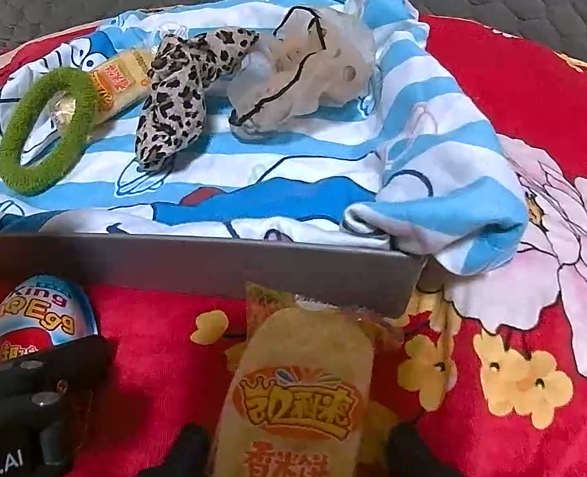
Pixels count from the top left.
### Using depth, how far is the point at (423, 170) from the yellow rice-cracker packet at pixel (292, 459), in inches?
3.8 in

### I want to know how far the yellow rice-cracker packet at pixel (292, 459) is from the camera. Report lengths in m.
0.088 m

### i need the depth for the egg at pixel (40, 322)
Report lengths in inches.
4.8 in

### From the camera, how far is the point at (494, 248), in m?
0.105 m

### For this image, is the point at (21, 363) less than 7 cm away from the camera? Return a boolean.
false

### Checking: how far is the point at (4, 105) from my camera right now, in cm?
23.2 cm

